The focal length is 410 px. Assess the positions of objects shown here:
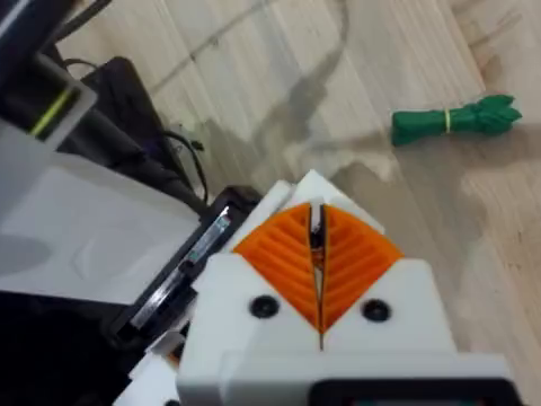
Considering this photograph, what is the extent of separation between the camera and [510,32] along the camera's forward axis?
318mm

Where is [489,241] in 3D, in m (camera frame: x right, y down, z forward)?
(0.193, 0.035, 0.348)

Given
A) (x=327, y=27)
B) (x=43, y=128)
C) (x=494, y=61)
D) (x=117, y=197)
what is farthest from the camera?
(x=327, y=27)

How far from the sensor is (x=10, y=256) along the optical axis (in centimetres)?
15.8

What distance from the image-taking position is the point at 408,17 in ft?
1.117

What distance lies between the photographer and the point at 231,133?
407mm

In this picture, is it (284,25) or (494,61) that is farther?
(284,25)

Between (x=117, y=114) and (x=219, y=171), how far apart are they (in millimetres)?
118

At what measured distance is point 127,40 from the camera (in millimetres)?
426

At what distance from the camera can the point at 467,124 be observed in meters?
0.318

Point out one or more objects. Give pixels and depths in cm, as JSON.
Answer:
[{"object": "dark green vegetable", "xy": [458, 120], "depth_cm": 31.8}]

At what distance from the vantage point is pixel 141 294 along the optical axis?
0.213 meters

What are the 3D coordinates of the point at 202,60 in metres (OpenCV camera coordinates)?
(-0.065, -0.138, 0.404)

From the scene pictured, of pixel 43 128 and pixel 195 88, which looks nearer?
pixel 43 128

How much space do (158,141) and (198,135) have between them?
0.132 feet

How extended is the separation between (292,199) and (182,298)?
0.256ft

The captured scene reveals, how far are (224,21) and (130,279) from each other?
0.281 meters

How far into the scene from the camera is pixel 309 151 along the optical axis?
0.385 metres
